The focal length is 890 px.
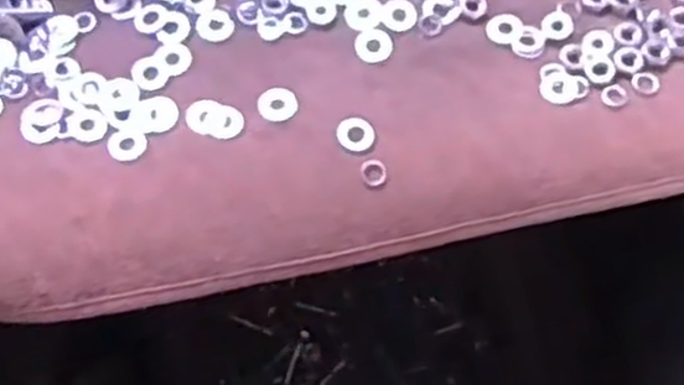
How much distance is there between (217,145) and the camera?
41.0cm

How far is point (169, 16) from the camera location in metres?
0.435

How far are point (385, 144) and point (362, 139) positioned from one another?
0.036 feet

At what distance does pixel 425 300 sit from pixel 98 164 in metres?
0.467

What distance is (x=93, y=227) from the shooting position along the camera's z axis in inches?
15.69

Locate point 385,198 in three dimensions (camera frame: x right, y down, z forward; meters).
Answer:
(0.020, 0.003, 0.403)

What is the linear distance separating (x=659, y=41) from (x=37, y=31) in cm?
29.7

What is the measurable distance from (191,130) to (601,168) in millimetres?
190

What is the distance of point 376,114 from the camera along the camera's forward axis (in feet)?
1.367

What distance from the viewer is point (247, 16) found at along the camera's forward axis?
0.436m

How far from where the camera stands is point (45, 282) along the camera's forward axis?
15.63 inches

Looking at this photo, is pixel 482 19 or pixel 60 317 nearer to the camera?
pixel 60 317

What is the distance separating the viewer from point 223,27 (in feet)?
1.422

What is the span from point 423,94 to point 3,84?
7.80 inches

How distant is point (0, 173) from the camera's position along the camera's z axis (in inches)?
15.89

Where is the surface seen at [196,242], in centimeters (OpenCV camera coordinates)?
(-6.5, 2.2, 39.7)

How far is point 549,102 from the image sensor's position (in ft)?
1.385

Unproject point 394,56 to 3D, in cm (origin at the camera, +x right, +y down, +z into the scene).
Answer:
(2.5, -6.5, 43.1)

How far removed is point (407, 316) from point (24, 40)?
1.487ft
